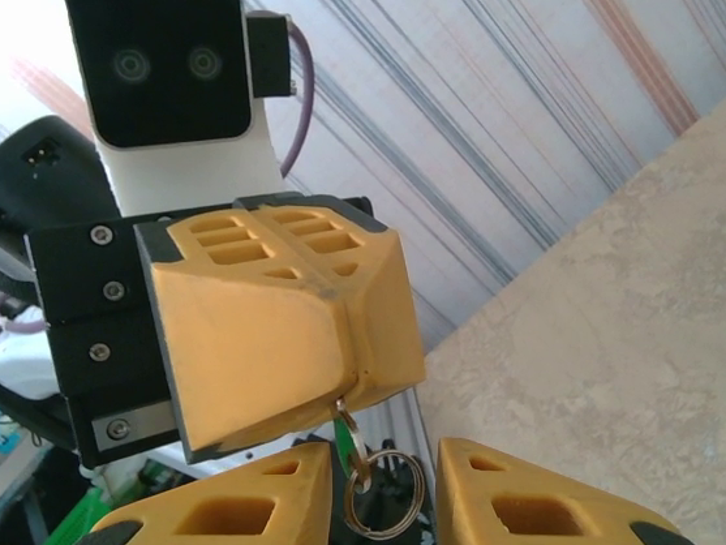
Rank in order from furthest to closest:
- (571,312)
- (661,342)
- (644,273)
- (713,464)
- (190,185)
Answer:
(571,312)
(644,273)
(661,342)
(713,464)
(190,185)

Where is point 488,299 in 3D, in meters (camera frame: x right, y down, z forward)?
(0.181, 0.039, 0.734)

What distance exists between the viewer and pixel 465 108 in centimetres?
63.2

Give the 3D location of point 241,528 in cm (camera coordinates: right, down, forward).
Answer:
(-1.8, 3.7, 7.5)

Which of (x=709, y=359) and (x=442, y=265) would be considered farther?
(x=442, y=265)

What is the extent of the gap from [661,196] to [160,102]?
0.553 metres

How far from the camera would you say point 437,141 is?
64.6 centimetres

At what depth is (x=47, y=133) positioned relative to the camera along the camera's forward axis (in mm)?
203

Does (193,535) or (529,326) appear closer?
(193,535)

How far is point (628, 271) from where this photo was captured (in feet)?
1.656

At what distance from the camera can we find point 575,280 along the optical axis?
0.559 metres

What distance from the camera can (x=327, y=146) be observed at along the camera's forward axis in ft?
2.101

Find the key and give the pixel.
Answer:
[347, 425]

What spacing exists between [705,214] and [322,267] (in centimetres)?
51.3

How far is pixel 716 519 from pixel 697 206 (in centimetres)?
30.7

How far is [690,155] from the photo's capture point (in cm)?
55.2

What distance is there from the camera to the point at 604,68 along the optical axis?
24.46 inches

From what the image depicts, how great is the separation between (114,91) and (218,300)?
0.261ft
